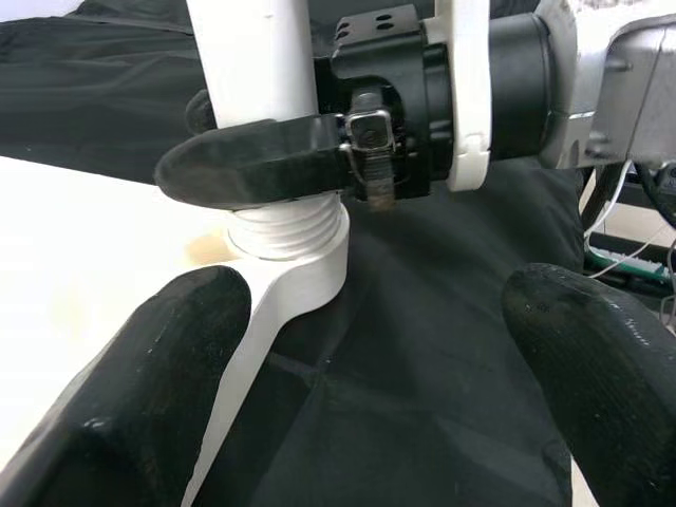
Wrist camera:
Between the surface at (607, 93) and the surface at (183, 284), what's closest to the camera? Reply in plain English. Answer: The surface at (183, 284), it seems.
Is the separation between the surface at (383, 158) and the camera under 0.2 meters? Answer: Yes
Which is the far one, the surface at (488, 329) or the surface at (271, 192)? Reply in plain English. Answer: The surface at (488, 329).
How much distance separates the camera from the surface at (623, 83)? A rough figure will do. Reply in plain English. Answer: The depth is 0.11 meters.
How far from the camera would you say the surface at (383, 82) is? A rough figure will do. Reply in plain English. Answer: That's 0.12 meters.
